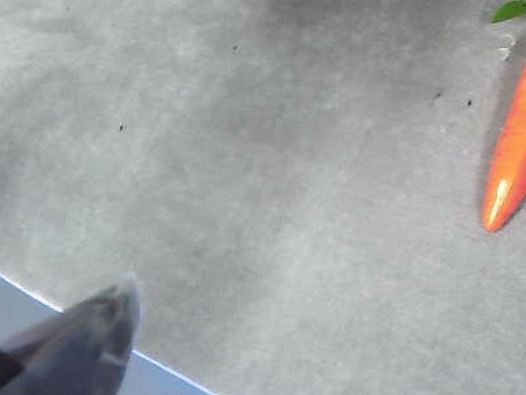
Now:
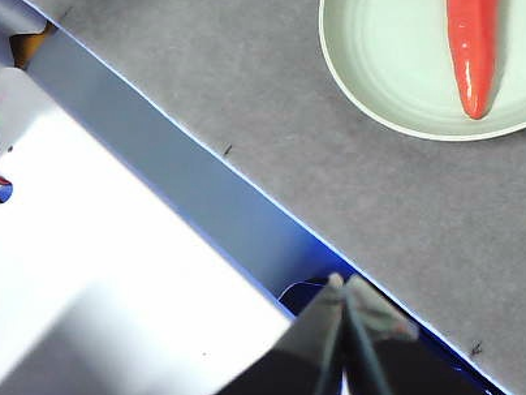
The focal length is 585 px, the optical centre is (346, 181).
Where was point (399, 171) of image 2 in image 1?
[237, 293]
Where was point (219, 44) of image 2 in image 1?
[68, 213]
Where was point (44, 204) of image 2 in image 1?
out of view
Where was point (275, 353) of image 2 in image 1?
on the gripper
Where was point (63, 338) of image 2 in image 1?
out of view
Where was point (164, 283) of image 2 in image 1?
out of view
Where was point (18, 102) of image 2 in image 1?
out of view
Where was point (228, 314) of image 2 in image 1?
out of view
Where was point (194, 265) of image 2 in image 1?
out of view
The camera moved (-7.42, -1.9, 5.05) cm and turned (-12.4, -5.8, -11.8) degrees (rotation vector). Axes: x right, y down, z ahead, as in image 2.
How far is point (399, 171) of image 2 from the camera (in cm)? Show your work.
In image 1: (237, 293)
Lens distortion: small
With the camera's turn undone = (237, 293) rotated by (12.4, 5.8, 11.8) degrees = (291, 147)
Parallax in x = 291 - 399 = -108 px
Pixels from centre = 291 - 346 = -55 px
Depth = (focal length × move right - pixels from centre × move ahead) / parallax = (585 × (-7.42) - (-55) × 5.05) / (-108) = (-4340.7 - (-277.75)) / (-108) = -4062.95 / (-108) = 37.6 cm
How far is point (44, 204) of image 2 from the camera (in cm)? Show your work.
In image 1: out of view, so can't triangulate
Depth by eye ≈ 46.1 cm
